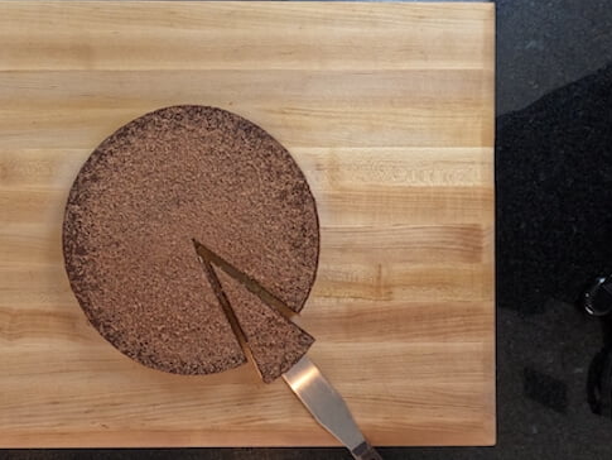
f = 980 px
1. From where this photo was taken, how far away is the round dessert? Give it in millimetres. Tell me briefly.
It's roughly 863 mm from the lens.
2. Tell me if the round dessert would slide into a 100 mm opening without touching the sides.
No
